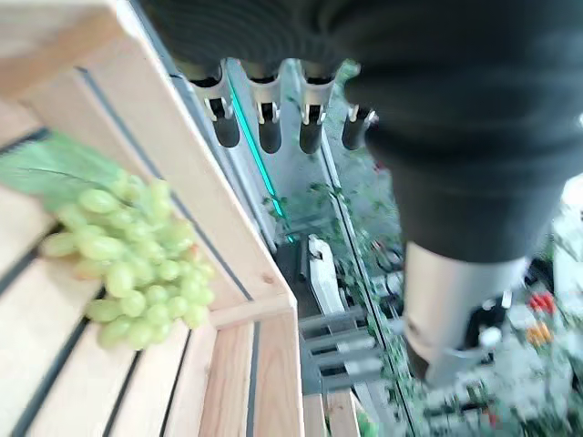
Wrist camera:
### Does the surface at [143, 157] lie farther from the camera than the surface at [288, 340]? Yes or no?
No

### What's the depth to the surface at [104, 390]? Answer in centimetres. Roughly is fine.
23 centimetres

### If you measured straight from the surface at [297, 407] to the surface at [143, 157] with a ruler, what would you get? Answer in centimetres. Roughly is fine.
32 centimetres

### depth check: the surface at [297, 407] beyond the surface at [551, 221]? Yes or no?
Yes

### Please determine how far apart the surface at [288, 340] and the surface at [101, 313] are. Answer in centimetres. Roughly is fine.
23 centimetres

### I'd like the distance from the camera to the surface at [417, 58]. Answer in centimetres. Roughly is fine.
5 centimetres

